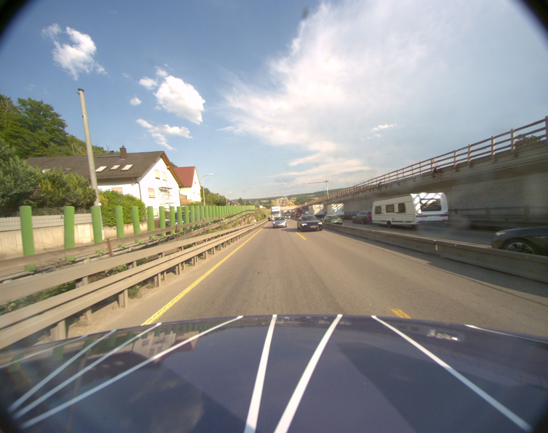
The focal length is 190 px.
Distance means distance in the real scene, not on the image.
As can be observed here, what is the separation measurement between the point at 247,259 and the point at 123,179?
23090 millimetres

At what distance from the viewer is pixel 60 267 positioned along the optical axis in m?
3.34

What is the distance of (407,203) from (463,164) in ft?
21.7

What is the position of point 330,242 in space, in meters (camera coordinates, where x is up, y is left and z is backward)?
(-1.36, -3.14, -10.82)

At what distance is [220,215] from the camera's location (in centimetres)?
1473

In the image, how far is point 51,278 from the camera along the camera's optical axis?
3.90 m

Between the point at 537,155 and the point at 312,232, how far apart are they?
1409 cm

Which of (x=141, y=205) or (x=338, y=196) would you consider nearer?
(x=141, y=205)

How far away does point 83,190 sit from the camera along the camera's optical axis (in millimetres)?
11908

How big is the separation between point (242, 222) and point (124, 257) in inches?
574

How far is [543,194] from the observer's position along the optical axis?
11601 millimetres

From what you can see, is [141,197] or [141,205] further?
[141,197]

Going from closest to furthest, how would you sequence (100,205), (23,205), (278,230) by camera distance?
(23,205)
(100,205)
(278,230)

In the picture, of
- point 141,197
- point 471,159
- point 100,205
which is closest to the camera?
point 100,205

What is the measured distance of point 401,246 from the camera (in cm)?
785

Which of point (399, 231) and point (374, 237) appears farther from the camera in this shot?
point (399, 231)

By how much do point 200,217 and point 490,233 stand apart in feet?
57.7

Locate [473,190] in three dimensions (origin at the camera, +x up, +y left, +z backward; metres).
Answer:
(2.25, -16.14, -15.65)

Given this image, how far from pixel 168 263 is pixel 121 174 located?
24.1 m

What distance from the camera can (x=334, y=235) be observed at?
1411 centimetres

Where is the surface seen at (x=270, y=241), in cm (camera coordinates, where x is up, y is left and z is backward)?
(-151, 33, -1283)

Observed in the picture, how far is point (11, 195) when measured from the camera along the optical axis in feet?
27.2

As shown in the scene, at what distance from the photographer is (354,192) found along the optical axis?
3694 centimetres
